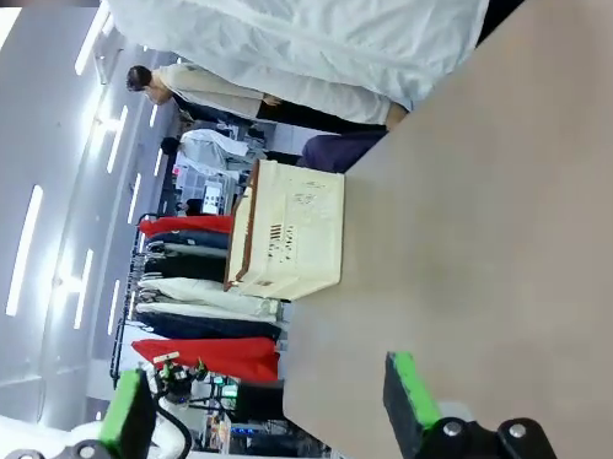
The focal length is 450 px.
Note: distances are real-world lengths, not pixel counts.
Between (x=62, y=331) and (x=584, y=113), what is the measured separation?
522.4 cm

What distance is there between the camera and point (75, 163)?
4515mm

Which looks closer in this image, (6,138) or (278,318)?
(278,318)

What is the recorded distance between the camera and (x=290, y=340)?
1.248 m

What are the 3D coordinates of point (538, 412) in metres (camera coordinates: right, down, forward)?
(0.220, 0.170, 0.352)

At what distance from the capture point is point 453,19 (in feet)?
2.015

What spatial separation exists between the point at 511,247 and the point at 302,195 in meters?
0.557

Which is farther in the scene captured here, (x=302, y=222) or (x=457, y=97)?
(x=302, y=222)

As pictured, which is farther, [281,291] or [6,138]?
[6,138]

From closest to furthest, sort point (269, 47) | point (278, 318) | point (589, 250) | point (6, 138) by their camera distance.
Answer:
1. point (589, 250)
2. point (269, 47)
3. point (278, 318)
4. point (6, 138)

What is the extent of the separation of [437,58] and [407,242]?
0.301 meters

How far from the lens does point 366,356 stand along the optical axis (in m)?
0.749

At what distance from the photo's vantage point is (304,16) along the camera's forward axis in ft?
2.050

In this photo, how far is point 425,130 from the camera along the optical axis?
665mm

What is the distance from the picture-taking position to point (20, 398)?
3167mm

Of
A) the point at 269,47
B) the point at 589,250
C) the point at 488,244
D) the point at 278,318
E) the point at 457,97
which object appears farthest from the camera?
the point at 278,318

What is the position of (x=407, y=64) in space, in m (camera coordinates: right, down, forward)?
(0.166, -0.267, 0.674)

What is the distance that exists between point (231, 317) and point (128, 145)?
411.3 centimetres

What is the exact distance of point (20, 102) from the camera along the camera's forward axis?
2838 millimetres

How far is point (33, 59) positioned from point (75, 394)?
4.050 metres

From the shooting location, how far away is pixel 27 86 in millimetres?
2929

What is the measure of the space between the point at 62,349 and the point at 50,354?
0.409m

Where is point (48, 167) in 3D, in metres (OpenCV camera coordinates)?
(-2.424, -0.595, 3.663)
